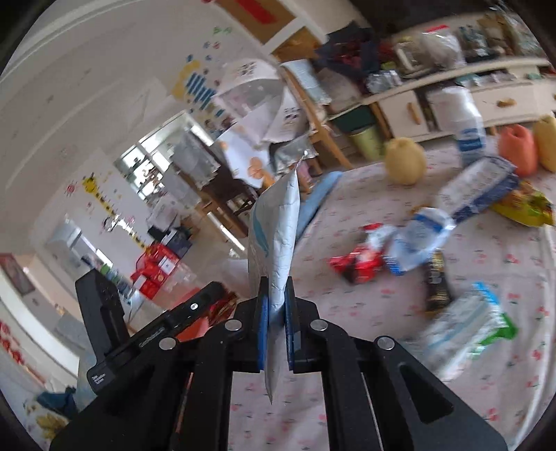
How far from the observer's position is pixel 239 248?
184.2cm

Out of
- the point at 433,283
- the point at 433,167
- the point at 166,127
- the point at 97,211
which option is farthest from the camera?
the point at 166,127

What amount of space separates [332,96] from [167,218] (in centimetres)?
277.6

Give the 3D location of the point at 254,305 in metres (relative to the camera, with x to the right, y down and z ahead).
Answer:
(-0.012, 0.036, 0.097)

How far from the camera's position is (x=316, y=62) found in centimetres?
120.9

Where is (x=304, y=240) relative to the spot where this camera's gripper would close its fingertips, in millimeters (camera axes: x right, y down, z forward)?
(46, -16, 270)

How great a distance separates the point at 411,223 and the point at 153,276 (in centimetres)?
314.4

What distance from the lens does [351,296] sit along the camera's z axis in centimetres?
24.4

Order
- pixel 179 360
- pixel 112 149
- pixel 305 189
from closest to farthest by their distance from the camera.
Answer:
1. pixel 179 360
2. pixel 305 189
3. pixel 112 149

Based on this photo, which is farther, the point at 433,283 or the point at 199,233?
the point at 199,233

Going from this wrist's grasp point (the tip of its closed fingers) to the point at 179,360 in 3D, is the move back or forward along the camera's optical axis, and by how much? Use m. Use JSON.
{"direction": "back", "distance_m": 0.068}

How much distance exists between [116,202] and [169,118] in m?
2.195

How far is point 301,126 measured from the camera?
1.311 m

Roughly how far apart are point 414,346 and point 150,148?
4.835 meters

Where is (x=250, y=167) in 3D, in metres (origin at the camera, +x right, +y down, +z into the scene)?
(-0.191, -0.408, 1.340)

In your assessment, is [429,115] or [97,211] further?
[97,211]

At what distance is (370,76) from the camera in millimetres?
941

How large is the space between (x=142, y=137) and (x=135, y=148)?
10.79 inches

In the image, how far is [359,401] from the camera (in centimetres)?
4.3

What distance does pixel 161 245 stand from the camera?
2759 millimetres

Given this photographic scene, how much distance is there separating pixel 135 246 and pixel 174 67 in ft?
8.474

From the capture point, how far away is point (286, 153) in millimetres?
1442

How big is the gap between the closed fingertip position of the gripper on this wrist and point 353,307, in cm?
14.2

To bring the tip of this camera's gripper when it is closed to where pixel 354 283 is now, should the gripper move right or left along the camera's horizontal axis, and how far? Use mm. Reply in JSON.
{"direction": "right", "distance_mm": 85}

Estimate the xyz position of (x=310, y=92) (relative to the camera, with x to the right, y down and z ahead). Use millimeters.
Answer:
(191, -860, 1128)

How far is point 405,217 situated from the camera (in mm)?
273

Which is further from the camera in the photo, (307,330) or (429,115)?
(429,115)
